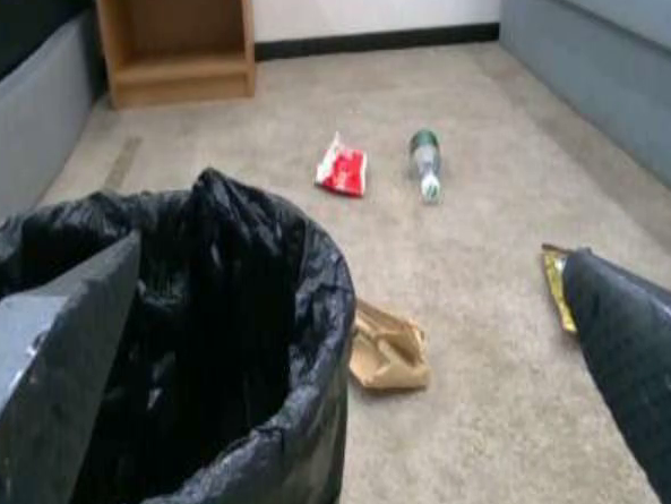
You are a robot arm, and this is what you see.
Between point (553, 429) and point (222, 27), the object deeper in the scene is point (222, 27).
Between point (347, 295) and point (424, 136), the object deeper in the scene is point (424, 136).
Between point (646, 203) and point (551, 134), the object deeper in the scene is point (551, 134).
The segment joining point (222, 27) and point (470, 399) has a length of 138.3 centimeters.
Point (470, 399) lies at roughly 66.8 centimeters from the camera.
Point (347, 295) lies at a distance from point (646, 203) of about 92.1 centimeters.
